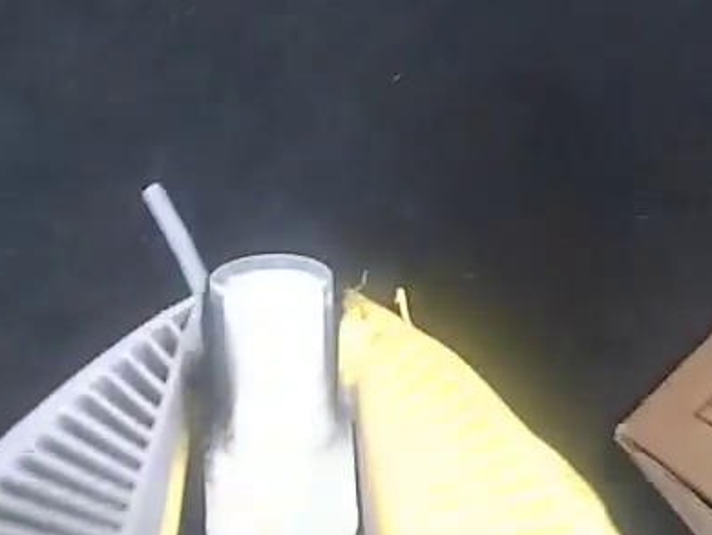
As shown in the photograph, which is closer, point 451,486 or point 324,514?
point 451,486

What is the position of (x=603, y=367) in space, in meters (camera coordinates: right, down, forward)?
(0.062, 0.025, 0.214)

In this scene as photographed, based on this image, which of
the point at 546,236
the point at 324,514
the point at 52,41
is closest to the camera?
the point at 324,514

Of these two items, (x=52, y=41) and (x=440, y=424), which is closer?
(x=440, y=424)

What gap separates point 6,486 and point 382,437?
0.141 ft

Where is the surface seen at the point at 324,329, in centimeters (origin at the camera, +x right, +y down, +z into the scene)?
(-0.5, 0.9, 12.2)

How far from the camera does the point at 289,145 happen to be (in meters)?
0.178

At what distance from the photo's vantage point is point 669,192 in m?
0.211

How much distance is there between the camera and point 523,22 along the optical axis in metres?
0.193

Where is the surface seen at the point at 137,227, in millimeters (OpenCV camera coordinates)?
(-46, -8, 171)

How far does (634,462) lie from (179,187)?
0.135 meters

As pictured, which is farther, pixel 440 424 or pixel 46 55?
pixel 46 55

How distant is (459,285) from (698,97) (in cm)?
7.8

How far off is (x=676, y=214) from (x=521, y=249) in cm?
4.2

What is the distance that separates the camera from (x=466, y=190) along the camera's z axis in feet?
0.640

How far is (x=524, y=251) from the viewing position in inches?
8.01

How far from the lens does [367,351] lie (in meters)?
0.120

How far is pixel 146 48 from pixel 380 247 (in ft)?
0.221

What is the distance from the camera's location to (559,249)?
0.676 feet

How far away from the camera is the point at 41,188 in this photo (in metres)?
0.166

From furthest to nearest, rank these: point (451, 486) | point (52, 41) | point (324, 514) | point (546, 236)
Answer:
1. point (546, 236)
2. point (52, 41)
3. point (324, 514)
4. point (451, 486)

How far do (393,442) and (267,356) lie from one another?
1.00 inches

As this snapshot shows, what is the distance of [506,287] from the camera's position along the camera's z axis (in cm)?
20.4
